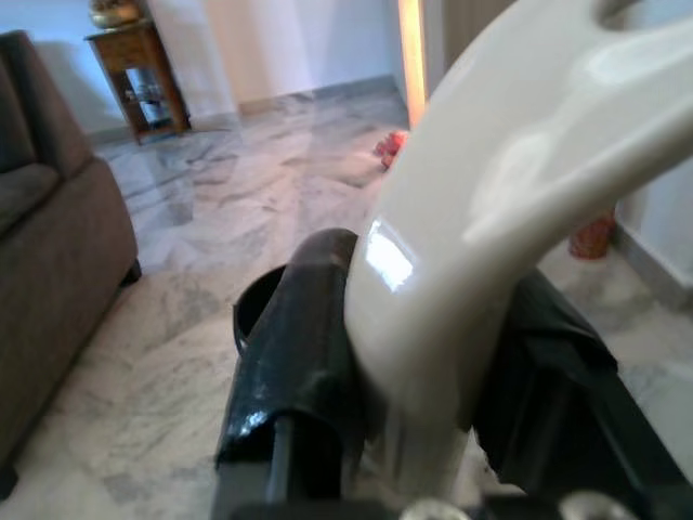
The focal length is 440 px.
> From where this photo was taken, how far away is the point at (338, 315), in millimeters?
Roughly 68 mm.
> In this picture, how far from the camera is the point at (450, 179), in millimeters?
Roughly 70 mm.
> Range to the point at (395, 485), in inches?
Roughly 3.1 in.
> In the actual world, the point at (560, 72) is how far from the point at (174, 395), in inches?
Roughly 49.0 in.
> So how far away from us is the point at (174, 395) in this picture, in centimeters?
Roughly 114.0 cm.
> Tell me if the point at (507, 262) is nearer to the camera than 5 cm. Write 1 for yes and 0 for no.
0
